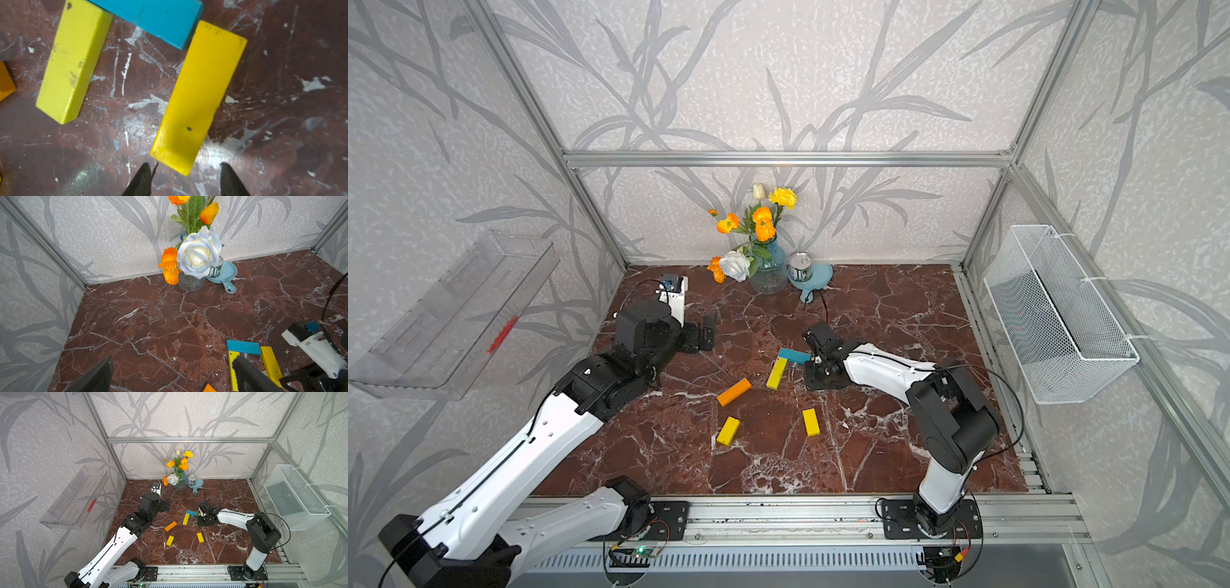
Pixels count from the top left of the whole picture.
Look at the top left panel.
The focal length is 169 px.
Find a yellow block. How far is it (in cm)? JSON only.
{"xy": [74, 57], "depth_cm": 12.2}
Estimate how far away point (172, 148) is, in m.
0.113
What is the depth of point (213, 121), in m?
0.120
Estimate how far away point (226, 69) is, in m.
0.099
